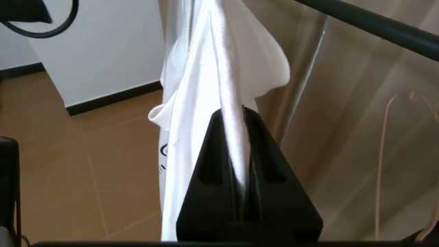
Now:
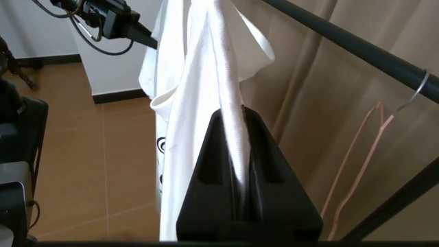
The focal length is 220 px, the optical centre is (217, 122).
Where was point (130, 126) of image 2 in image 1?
[114, 134]
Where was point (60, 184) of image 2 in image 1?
[48, 211]
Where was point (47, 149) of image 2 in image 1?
[25, 175]
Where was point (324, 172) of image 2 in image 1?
[335, 160]
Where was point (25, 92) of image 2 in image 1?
out of view
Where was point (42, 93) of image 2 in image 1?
[6, 113]
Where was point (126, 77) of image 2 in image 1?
[100, 81]
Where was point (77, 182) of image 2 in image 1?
[67, 206]
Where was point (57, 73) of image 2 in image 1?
[18, 87]
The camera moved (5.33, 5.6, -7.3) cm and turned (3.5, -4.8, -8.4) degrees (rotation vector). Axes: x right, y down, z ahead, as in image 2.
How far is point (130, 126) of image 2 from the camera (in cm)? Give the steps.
Match in image 1: (114, 134)
Lens distortion: small
Corrected for the turn = (114, 134) rotated by (-3.5, 4.8, 8.4) degrees = (134, 133)
Disparity in y = 133 - 126 = 7 px, too small to triangulate
Estimated depth: about 166.1 cm
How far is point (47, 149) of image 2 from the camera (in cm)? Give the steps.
Match in image 1: (25, 175)
Lens distortion: too large to triangulate
Estimated depth: about 142.2 cm
